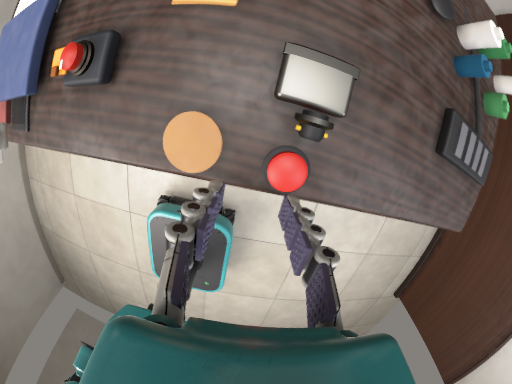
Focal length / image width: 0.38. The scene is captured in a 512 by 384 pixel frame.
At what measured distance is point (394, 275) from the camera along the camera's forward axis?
1485 millimetres

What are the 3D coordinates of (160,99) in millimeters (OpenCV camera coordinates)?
(-138, -134, 238)

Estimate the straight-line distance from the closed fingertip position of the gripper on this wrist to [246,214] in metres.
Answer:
1.028

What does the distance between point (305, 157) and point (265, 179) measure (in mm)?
66

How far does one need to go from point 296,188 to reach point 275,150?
62mm

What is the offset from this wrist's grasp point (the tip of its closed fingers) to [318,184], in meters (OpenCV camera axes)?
(0.099, -0.026, 0.145)

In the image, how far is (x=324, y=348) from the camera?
35 mm

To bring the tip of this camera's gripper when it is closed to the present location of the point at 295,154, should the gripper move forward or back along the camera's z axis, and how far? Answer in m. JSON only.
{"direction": "forward", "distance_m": 0.110}

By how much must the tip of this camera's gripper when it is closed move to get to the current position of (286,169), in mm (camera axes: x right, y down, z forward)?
(44, -45, 115)

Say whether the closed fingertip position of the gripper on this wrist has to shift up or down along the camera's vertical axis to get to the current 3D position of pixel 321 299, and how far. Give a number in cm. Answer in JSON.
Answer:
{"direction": "down", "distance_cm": 3.3}

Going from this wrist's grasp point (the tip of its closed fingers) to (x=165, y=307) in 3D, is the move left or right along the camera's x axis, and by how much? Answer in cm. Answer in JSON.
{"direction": "left", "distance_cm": 2.9}

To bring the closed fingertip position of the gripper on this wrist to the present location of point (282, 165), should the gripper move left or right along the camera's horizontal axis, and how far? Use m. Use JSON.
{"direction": "right", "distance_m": 0.038}

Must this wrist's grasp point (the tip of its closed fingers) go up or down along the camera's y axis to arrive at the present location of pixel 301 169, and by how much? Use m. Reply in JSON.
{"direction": "up", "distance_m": 0.045}

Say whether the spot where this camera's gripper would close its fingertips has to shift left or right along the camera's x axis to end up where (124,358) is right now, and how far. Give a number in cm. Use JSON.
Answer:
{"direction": "left", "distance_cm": 2.3}

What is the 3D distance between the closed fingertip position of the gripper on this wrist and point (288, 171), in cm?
13.2

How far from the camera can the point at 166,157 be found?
273 mm

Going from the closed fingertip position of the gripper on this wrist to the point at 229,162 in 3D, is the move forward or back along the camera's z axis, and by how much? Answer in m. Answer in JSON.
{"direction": "forward", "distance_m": 0.130}

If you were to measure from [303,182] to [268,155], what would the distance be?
63mm

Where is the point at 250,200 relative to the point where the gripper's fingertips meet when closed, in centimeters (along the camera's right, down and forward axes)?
(-2.9, 3.5, 98.4)

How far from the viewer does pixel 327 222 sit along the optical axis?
1.203 metres
